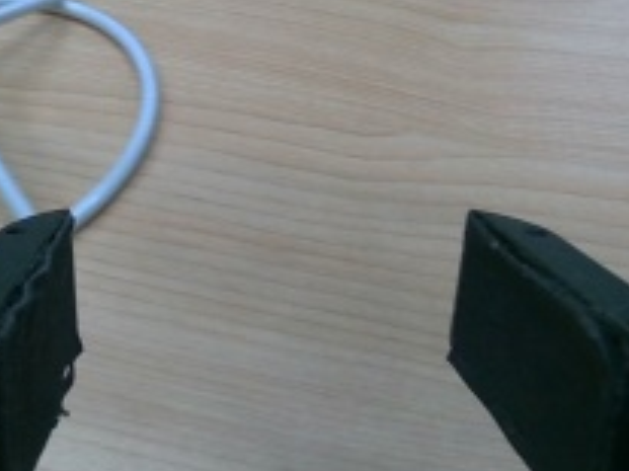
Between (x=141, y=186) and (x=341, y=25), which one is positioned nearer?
(x=141, y=186)

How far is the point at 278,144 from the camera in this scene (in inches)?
7.90

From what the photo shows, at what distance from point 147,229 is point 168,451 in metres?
0.062

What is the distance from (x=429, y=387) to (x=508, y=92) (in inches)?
4.22

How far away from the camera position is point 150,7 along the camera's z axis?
24.0 cm

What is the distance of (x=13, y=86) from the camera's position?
21.0 cm

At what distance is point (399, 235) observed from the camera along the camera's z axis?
18.2 cm

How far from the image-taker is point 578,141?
208 mm

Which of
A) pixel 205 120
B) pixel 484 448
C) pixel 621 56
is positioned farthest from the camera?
pixel 621 56

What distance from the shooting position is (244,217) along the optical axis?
0.599 feet

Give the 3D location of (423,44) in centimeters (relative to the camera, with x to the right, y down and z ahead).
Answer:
(3.6, -6.6, 23.3)

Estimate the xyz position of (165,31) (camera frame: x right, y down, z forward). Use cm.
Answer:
(-5.4, -7.3, 23.1)

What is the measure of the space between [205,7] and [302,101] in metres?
0.063

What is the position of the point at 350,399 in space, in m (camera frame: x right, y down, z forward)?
(0.008, 0.037, 0.154)

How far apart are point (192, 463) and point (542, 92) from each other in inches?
6.16

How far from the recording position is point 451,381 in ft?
0.520

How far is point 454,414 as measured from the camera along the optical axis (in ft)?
0.504

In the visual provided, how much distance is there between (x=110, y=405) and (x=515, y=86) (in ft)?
0.519

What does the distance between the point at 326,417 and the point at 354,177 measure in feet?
0.237

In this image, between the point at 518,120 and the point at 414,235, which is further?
the point at 518,120

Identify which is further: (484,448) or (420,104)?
(420,104)

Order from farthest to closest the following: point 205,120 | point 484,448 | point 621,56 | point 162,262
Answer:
point 621,56 → point 205,120 → point 162,262 → point 484,448

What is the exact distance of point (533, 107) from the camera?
0.216 metres
